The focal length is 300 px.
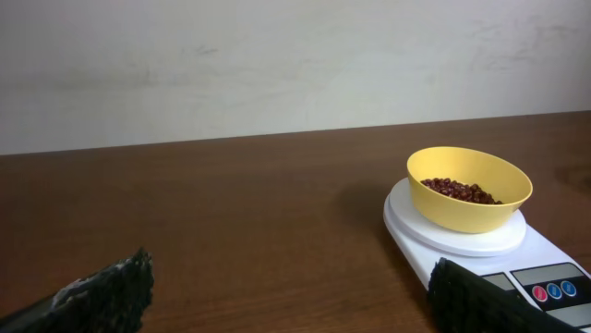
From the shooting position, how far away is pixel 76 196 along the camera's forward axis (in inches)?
17.33

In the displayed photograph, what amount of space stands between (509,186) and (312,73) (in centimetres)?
38.6

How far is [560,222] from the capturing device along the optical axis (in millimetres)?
374

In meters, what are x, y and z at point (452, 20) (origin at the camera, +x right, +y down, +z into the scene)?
(0.306, -0.285, 0.579)

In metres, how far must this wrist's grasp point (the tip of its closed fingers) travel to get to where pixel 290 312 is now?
0.20

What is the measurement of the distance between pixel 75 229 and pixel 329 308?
328mm

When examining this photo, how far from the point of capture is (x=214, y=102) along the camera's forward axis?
0.58 meters

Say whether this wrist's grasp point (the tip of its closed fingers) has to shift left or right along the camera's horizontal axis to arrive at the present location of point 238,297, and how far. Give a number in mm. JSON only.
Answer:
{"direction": "left", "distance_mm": 54}

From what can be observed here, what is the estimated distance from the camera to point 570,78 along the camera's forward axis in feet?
2.23

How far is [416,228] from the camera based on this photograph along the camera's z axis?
315 mm

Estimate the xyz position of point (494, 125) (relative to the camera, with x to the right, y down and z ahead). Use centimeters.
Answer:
(44.1, -9.3, 66.0)

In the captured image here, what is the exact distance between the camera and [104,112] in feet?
1.83

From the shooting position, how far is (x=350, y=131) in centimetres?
63.5

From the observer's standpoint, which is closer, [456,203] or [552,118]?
[456,203]

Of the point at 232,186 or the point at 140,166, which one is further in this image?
the point at 140,166

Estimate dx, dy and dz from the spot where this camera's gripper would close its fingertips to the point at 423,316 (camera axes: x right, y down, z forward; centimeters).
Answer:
(11.5, 10.0, 17.2)

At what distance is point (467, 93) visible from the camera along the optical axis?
66.0 centimetres

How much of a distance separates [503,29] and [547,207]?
39.9 centimetres

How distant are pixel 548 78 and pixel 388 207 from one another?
1.992ft

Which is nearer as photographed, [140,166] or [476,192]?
[476,192]

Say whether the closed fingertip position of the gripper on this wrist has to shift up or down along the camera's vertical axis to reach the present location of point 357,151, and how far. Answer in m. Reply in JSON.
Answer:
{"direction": "up", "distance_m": 0.063}

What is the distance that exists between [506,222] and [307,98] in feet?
1.33

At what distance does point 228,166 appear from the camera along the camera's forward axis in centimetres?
51.6

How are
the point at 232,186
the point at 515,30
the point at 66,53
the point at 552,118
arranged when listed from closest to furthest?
1. the point at 232,186
2. the point at 66,53
3. the point at 515,30
4. the point at 552,118

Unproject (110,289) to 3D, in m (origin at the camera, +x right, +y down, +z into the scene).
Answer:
(-0.046, 0.031, 0.074)

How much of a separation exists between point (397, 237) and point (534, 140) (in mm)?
466

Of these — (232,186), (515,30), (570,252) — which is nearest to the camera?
(570,252)
